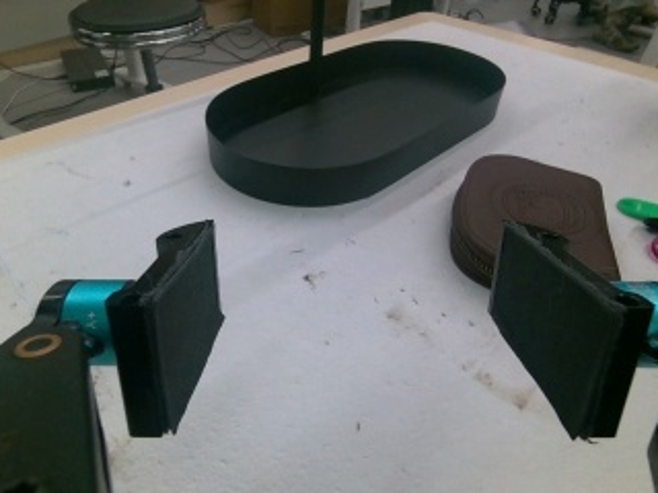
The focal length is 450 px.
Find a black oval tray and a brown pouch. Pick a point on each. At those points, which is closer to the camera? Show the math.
Black oval tray: at (330, 126), depth ≈ 38.2 cm
Brown pouch: at (515, 190), depth ≈ 27.1 cm
Comparison: 27.1 < 38.2
Closer to the camera: brown pouch
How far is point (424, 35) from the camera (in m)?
0.582
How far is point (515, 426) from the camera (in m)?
0.188
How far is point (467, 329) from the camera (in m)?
0.225
